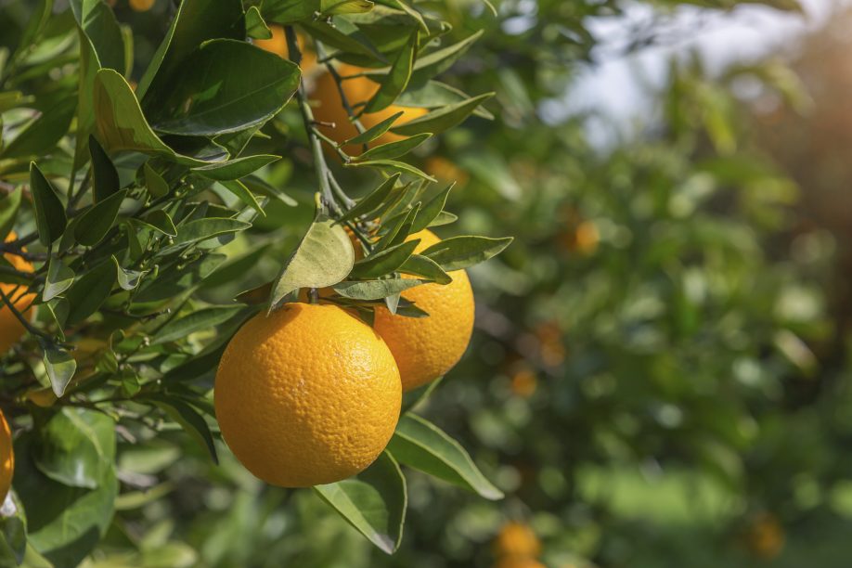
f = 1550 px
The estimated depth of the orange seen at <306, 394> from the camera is 60.0 centimeters.
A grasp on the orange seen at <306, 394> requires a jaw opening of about 7.2 centimeters.
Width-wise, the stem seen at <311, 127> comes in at 0.4 centimeters.
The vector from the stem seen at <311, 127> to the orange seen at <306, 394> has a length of 12.6 centimeters.
